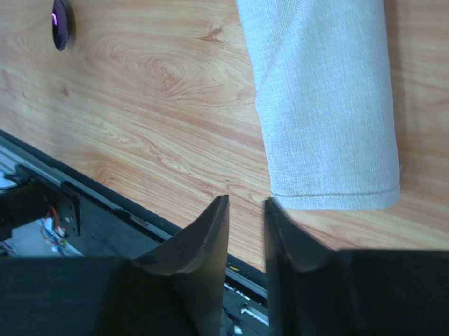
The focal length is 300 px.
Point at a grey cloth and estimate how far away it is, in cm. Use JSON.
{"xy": [316, 38], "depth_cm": 17.5}
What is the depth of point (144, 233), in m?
0.388
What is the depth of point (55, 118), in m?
0.435
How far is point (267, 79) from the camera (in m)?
0.199
